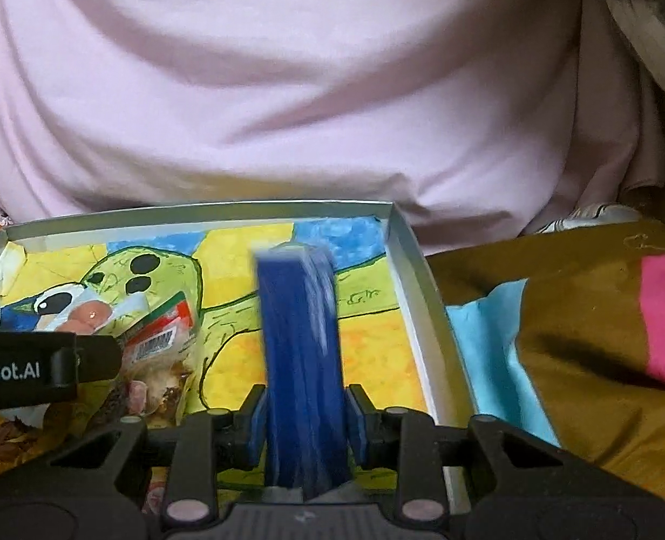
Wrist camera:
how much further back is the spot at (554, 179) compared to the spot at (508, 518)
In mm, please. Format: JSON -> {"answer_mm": 236}
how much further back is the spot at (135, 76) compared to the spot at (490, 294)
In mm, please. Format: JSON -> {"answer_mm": 55}
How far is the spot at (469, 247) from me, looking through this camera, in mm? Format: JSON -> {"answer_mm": 279}
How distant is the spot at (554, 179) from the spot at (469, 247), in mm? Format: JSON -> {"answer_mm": 101}
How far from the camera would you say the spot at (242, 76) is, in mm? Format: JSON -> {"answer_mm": 271}
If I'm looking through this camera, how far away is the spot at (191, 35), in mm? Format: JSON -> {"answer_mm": 259}
